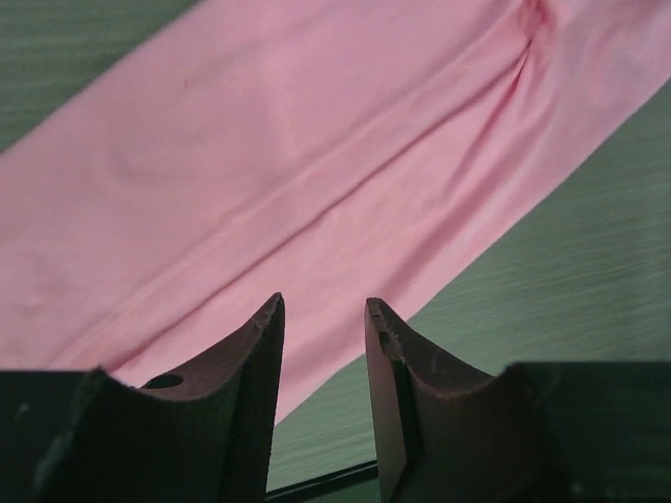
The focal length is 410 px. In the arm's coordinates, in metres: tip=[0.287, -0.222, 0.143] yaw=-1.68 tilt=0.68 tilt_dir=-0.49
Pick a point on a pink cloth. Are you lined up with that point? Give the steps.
Pink cloth: at (327, 152)
Where the gripper would land if lowered vertically: (273, 234)
Offset right in the picture ≈ 0.036 m
Offset up in the picture ≈ 0.052 m
Picture right, in the arm's axes = (cos(yaw), sin(yaw)) = (cos(-1.68), sin(-1.68)) = (-0.109, -0.994)
Picture up, in the arm's axes = (-sin(yaw), cos(yaw)) = (0.994, -0.109)
Move = offset right · picture right + offset up · picture up = 0.036 · (-0.109, -0.994) + 0.052 · (0.994, -0.109) = (0.048, -0.041) m
Target = tip + move = (0.287, -0.222) + (0.048, -0.041) = (0.335, -0.263) m
Length of the move = √(0.048² + (-0.041)²) = 0.063 m
Lined up (within 0.02 m)? 0.063 ≥ 0.02, so no
